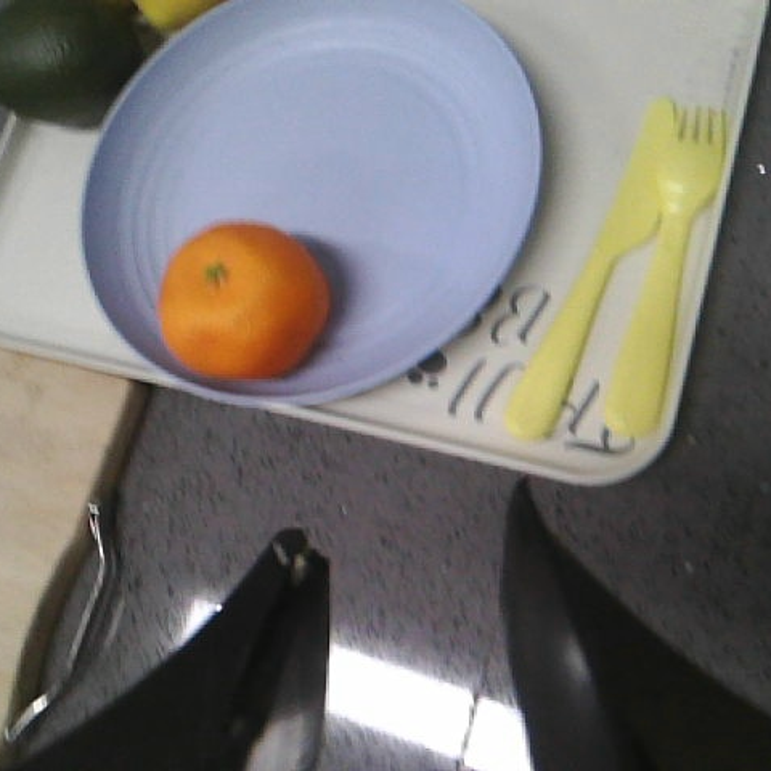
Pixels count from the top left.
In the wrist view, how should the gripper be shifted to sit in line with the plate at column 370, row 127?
Adjust 0.02 m left and 0.04 m up.
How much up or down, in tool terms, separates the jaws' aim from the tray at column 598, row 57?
0.08 m up in the wrist view.
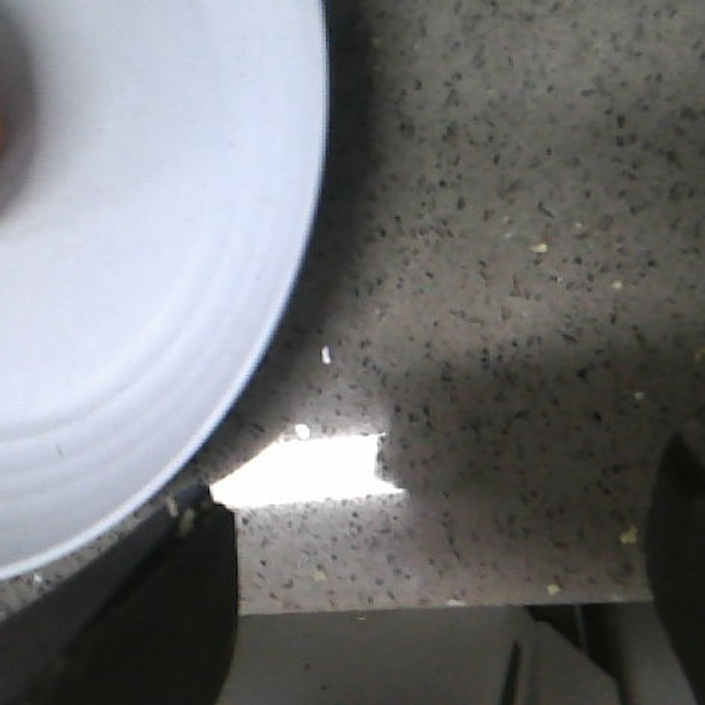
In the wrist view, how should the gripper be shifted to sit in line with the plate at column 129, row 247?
Adjust 0.08 m left and 0.02 m up.
